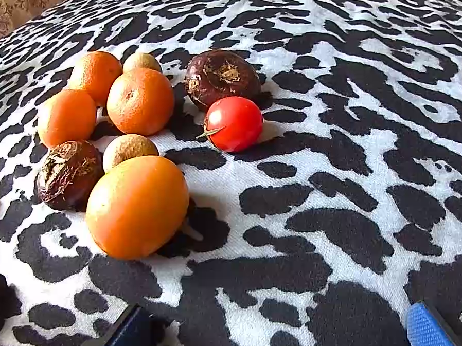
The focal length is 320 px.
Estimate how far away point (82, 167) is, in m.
0.133
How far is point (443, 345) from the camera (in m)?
0.079
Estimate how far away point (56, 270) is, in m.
0.121
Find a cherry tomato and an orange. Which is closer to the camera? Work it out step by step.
Cherry tomato: pixel (233, 123), depth ~ 14.2 cm
Orange: pixel (139, 204), depth ~ 10.5 cm
Compare the depths: 10.5 < 14.2
Closer: orange
